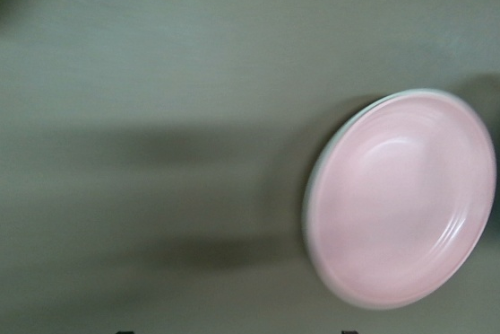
Determine whether the pink plate at [401, 199] is narrower than 300 millimetres. Write 1 for yes and 0 for no.

1

From the camera, how far is the pink plate at [401, 199] in millimeters?

327

